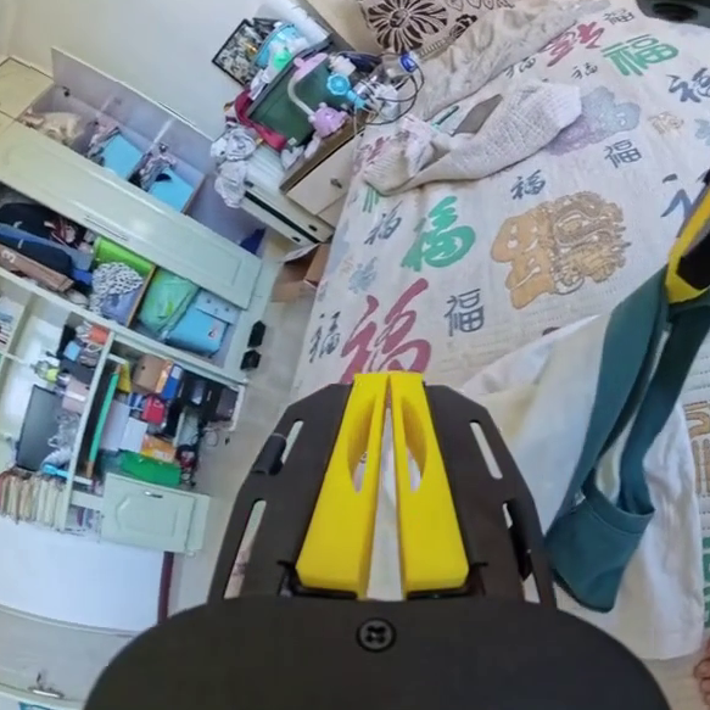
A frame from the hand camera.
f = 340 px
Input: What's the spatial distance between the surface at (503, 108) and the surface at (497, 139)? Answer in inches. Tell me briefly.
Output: The distance separating the surface at (503, 108) and the surface at (497, 139) is roughly 2.9in.
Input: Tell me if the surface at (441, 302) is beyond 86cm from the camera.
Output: no
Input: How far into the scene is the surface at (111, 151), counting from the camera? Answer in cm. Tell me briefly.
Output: In this image, the depth of the surface at (111, 151) is roughly 182.0cm.
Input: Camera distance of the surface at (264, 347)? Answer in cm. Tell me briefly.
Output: From the lens, the surface at (264, 347) is about 218.2cm away.
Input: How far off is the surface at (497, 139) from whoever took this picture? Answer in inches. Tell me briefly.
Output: The camera sees the surface at (497, 139) at a depth of 19.9in.
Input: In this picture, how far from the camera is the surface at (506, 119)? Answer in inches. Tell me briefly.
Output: The depth of the surface at (506, 119) is 19.1in.
